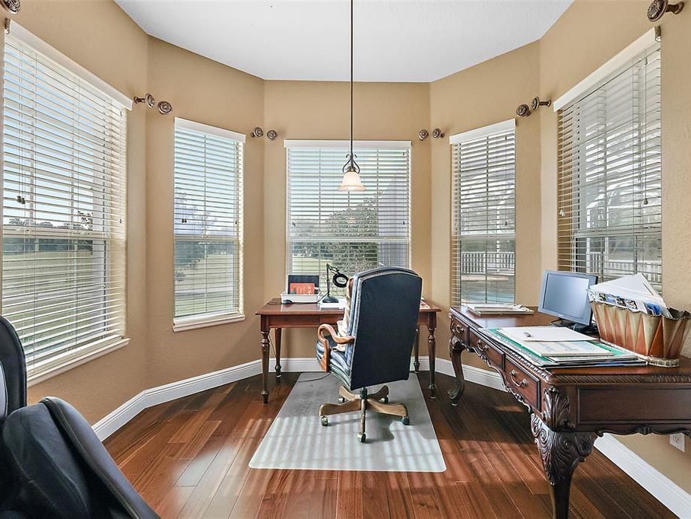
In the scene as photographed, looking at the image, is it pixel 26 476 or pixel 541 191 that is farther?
pixel 541 191

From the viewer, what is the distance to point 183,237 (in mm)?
3145

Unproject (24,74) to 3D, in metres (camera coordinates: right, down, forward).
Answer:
(-1.62, -0.94, 1.94)

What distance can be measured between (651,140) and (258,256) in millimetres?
3049

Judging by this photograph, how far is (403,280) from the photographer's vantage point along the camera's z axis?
2.34 m

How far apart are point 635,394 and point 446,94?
302cm

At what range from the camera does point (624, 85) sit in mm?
1976

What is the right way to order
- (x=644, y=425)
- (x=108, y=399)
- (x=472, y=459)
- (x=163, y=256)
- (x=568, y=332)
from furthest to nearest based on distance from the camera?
1. (x=163, y=256)
2. (x=108, y=399)
3. (x=472, y=459)
4. (x=568, y=332)
5. (x=644, y=425)

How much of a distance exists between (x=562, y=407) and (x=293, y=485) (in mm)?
1365

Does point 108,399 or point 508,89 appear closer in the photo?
point 108,399

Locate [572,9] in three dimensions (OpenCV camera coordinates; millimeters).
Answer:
(1547, -1703, 2435)

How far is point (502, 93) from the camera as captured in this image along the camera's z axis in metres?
3.10

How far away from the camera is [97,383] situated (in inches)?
95.6

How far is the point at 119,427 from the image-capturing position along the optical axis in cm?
258

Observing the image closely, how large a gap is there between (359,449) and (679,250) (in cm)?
196

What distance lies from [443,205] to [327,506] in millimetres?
2653

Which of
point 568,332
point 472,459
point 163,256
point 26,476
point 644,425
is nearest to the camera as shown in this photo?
point 26,476

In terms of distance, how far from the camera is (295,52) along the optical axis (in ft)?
10.2

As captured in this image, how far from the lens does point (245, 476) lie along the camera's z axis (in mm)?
1993

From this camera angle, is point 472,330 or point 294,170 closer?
point 472,330

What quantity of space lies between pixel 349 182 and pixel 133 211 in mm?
1620

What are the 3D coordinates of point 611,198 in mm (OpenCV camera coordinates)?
(1568, -360, 2093)

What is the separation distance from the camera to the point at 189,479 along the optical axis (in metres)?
1.98
